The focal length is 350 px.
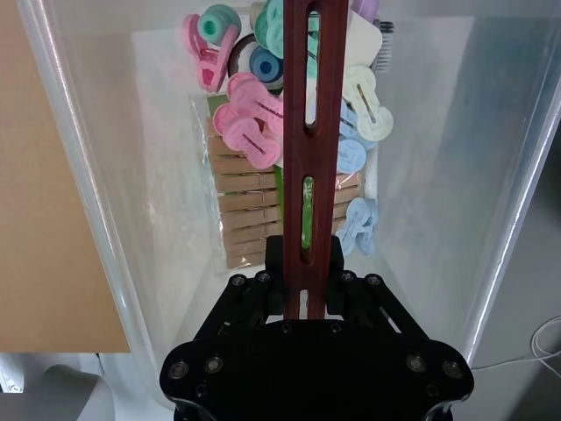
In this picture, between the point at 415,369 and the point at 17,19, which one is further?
the point at 17,19

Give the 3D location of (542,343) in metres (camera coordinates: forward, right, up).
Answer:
(1.256, 0.970, -0.488)

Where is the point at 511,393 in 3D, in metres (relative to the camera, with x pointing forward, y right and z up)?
(1.366, 0.932, -0.731)

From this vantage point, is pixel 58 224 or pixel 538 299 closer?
pixel 58 224

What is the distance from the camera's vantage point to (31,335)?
48.3 cm

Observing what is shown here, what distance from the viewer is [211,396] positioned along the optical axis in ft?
0.32

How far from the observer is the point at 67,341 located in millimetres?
492

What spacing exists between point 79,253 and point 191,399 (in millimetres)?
404

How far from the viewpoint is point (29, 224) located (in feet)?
1.34

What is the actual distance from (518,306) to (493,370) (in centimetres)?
30.8

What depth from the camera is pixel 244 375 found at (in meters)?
0.10

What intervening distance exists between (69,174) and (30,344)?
0.928ft

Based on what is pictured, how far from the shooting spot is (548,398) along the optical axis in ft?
4.53

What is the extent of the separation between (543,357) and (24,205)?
1.67 meters

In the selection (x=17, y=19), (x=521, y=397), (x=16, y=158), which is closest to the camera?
(x=17, y=19)

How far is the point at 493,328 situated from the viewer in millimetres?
1223

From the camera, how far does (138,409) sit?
2.561 feet

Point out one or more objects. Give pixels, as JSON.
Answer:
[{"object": "slotted handle", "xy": [301, 132]}]
